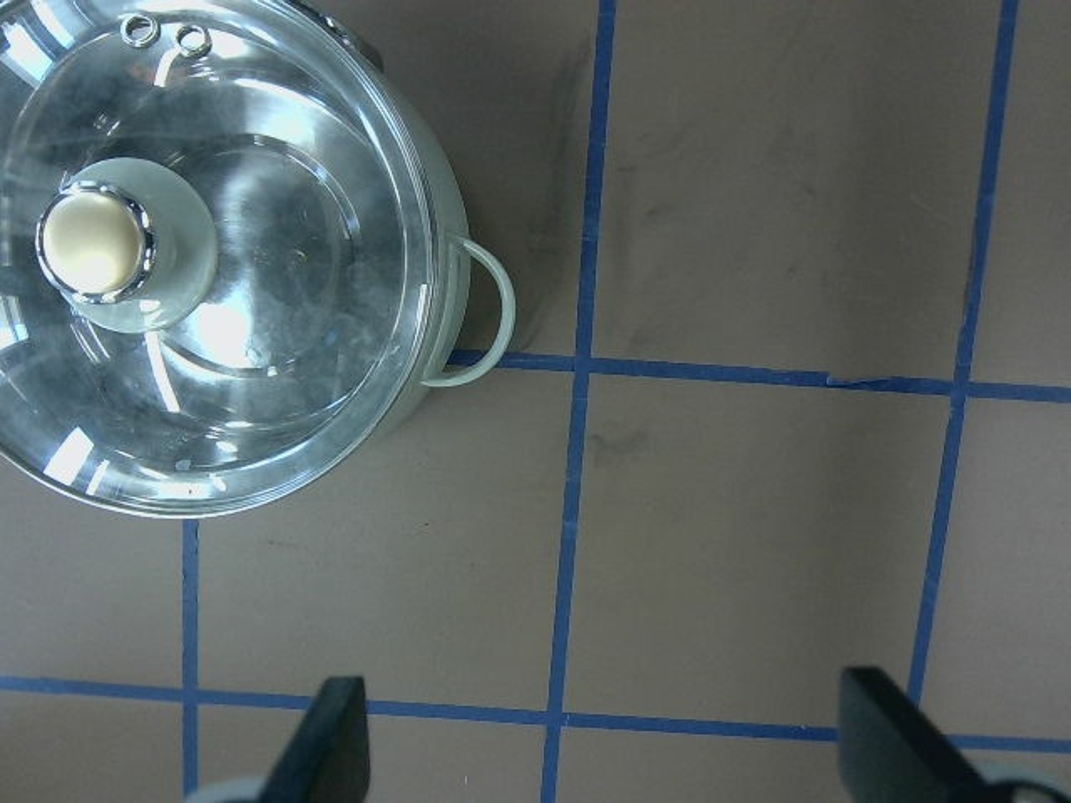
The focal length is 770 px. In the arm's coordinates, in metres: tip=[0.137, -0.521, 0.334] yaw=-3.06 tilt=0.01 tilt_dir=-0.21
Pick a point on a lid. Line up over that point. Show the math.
Lid: pixel (218, 325)
Spot straight below the gripper: (566, 446)
Offset right in the picture: about -0.172 m
Offset up in the picture: about 0.079 m
Picture right, in the arm's axes = (cos(yaw), sin(yaw)) = (cos(-3.06), sin(-3.06)) = (-0.997, -0.082)
Picture up, in the arm's axes = (-sin(yaw), cos(yaw)) = (0.082, -0.997)
Move = offset right * picture right + offset up * picture up = -0.172 * (-0.997, -0.082) + 0.079 * (0.082, -0.997) = (0.178, -0.065) m
New position = tip + move = (0.137, -0.521) + (0.178, -0.065) = (0.315, -0.586) m
Distance to move = sqrt(0.178^2 + (-0.065)^2) = 0.189 m
Already lined up (within 0.02 m)? 0.189 >= 0.02, so no
